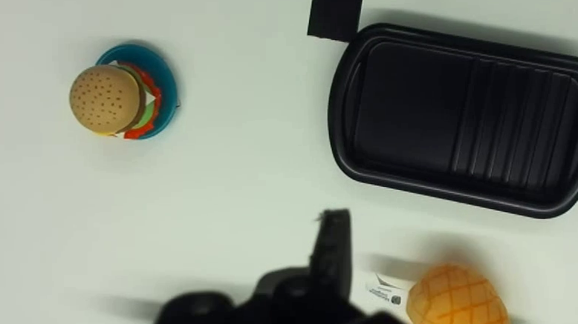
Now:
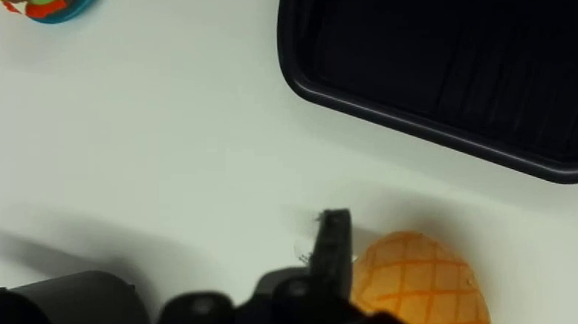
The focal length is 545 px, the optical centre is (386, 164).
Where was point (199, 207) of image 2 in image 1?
[282, 262]
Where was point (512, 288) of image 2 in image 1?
[518, 288]
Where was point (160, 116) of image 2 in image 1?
[241, 199]
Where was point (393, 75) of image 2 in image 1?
[416, 153]
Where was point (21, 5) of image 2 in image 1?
[121, 133]
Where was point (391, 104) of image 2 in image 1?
[418, 176]
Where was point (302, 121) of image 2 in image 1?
[352, 192]
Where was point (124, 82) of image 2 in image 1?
[208, 177]
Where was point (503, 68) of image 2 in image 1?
[494, 142]
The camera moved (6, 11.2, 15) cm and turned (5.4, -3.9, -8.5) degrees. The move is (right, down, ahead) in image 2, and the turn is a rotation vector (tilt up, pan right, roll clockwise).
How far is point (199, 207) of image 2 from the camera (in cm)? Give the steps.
Match in image 1: (282, 262)
Lens distortion: small
Corrected for the turn = (282, 262) rotated by (-5.4, 3.9, 8.5) degrees = (301, 300)
Parallax in x = 301 − 199 = 102 px
Pixels from centre = 301 − 386 = -85 px
Depth = (focal length × move right − pixels from centre × move ahead) / parallax = (545 × 6 − (-85) × 15) / 102 = (3270 − (-1275)) / 102 = 4545 / 102 = 44.6 cm
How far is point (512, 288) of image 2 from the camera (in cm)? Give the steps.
Match in image 1: (518, 288)
Lens distortion: small
Corrected for the turn = (518, 288) rotated by (-5.4, 3.9, 8.5) degrees = (537, 368)
Parallax in y = 368 − 288 = 80 px
Pixels from centre = 368 − 164 = 204 px
Depth = (focal length × move down − pixels from centre × move ahead) / parallax = (545 × 11.2 − 204 × 15) / 80 = (6104 − 3060) / 80 = 3044 / 80 = 38.0 cm
